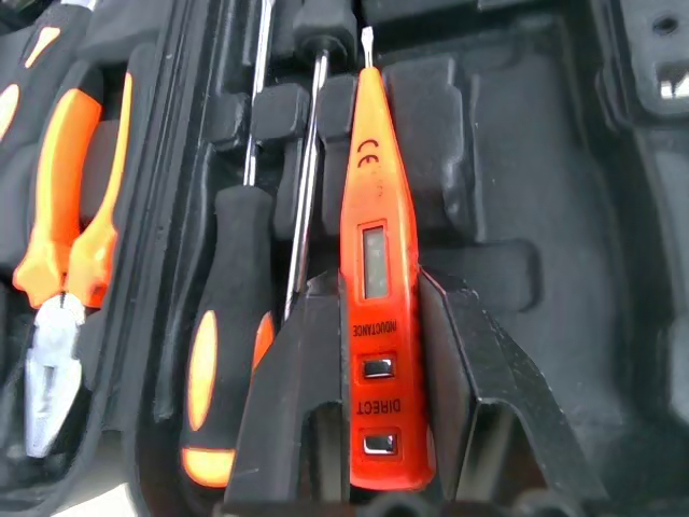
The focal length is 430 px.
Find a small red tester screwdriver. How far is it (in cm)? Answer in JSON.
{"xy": [375, 269], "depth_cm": 9.4}
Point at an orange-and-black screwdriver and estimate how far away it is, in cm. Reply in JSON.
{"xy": [224, 365], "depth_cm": 11.0}
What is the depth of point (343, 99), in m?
0.121
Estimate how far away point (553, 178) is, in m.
0.113
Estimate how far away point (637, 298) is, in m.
0.097
